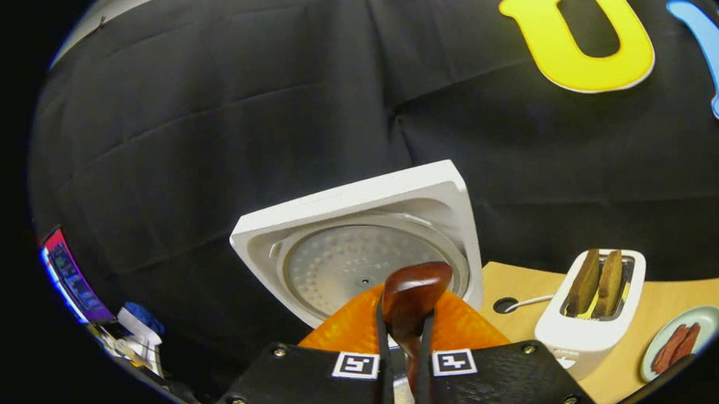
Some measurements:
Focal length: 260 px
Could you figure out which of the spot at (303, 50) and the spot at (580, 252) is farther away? the spot at (303, 50)
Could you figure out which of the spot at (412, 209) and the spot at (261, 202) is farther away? the spot at (261, 202)
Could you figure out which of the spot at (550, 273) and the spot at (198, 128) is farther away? the spot at (198, 128)
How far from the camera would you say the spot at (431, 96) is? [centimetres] roughly 60.4 cm
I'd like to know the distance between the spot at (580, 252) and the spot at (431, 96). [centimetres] roughly 60.0 cm
